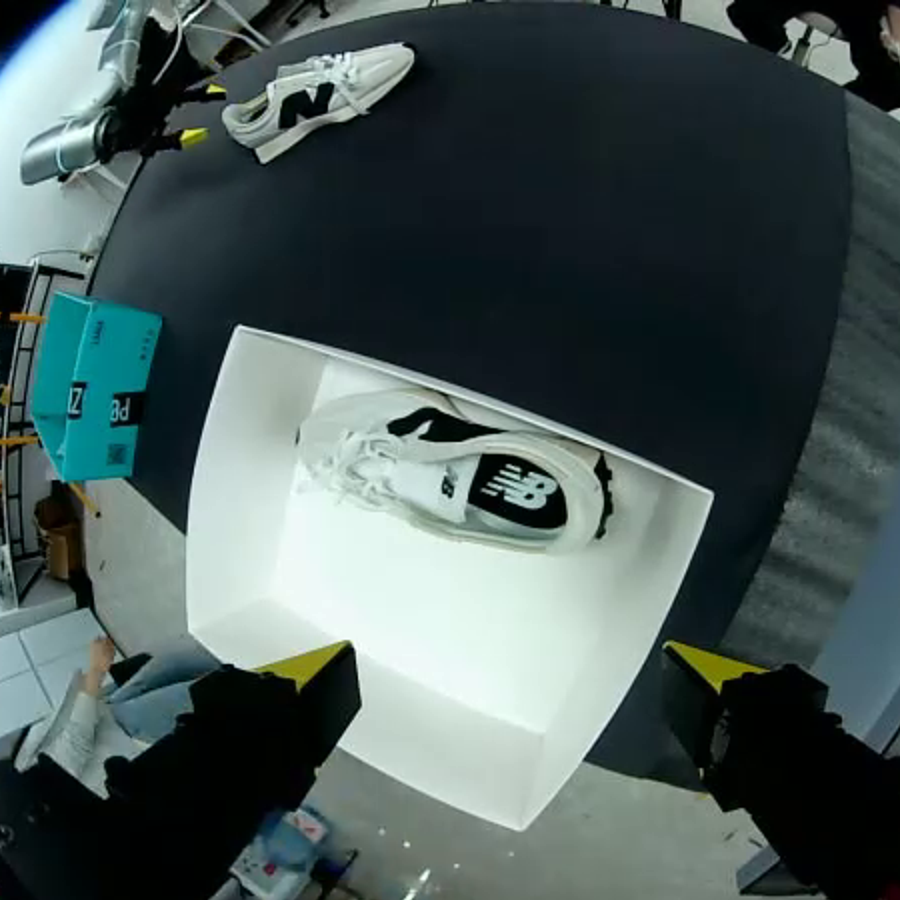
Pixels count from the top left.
the shoe seen at (397, 451) grasp width = 9 centimetres
the white box seen at (499, 655) or the shoe seen at (397, 451) in front = the shoe
3D dist the shoe seen at (397, 451) to the white box seen at (499, 655) = 23 centimetres
